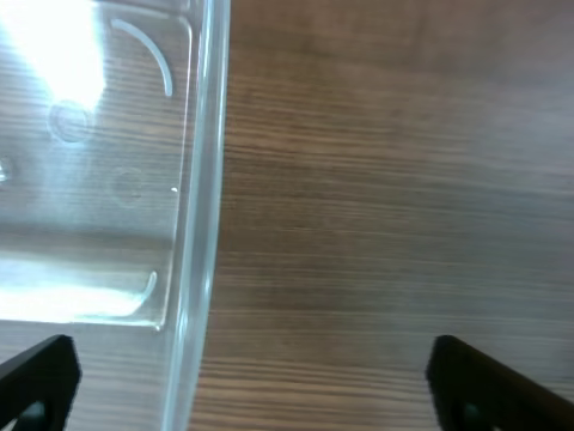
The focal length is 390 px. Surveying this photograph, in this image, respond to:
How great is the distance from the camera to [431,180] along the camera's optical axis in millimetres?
211

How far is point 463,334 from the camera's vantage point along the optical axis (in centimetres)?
24.7

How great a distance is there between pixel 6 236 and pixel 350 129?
0.594 ft

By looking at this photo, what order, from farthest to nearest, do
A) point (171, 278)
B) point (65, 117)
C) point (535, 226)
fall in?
point (535, 226) → point (171, 278) → point (65, 117)

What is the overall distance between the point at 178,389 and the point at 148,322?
0.050 m

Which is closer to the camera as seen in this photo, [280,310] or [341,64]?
[341,64]

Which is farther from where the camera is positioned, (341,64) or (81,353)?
(81,353)

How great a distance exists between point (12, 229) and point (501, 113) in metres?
0.254

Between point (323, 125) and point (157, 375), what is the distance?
0.559 ft

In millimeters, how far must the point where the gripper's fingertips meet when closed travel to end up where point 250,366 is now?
148

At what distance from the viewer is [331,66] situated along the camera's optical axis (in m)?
0.185

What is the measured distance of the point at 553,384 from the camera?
0.891 feet

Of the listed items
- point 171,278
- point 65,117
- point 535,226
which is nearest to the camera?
point 65,117

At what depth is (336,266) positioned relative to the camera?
21.8 centimetres

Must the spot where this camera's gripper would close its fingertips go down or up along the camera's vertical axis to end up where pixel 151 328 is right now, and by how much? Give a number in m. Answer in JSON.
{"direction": "down", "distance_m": 0.030}

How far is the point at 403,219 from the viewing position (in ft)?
0.707

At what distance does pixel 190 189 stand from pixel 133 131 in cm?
3.9

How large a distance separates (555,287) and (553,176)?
0.072 meters

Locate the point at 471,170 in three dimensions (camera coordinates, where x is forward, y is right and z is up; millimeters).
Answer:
(213, 97, 24)

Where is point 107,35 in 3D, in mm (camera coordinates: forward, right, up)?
(165, -79, 79)

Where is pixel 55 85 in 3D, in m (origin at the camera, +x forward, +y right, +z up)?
(0.167, -0.105, 0.059)

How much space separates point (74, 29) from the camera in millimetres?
162

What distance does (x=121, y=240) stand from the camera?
0.637 feet

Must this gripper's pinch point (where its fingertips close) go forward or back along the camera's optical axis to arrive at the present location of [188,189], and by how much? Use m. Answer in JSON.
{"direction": "forward", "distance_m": 0.097}

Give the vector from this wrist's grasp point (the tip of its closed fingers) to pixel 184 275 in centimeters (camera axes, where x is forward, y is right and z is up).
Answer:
(11.1, -4.7, 0.1)

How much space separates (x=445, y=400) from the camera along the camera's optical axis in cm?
9.1

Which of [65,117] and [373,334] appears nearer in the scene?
[65,117]
